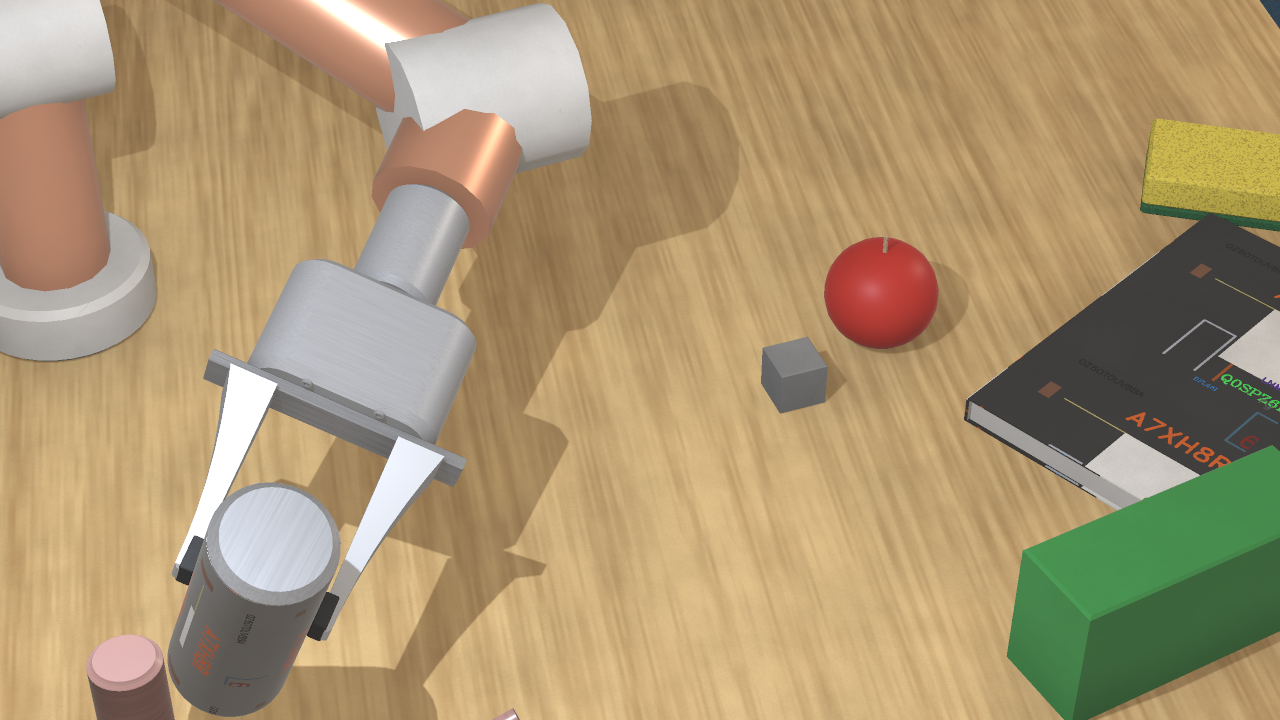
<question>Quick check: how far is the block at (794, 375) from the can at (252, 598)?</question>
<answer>0.40 m</answer>
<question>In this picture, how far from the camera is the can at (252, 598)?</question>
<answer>0.93 m</answer>
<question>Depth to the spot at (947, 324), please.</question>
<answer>1.32 m</answer>
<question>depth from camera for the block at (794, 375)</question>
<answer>1.25 m</answer>
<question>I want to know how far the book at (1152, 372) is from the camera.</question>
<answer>1.26 m</answer>
